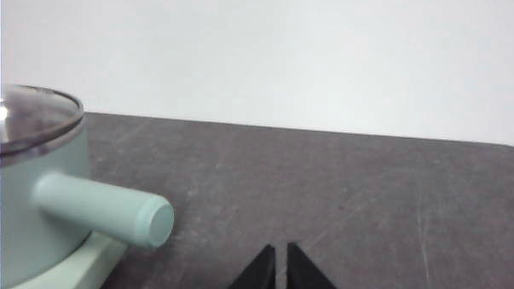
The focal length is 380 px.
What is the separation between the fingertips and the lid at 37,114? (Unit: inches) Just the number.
10.4
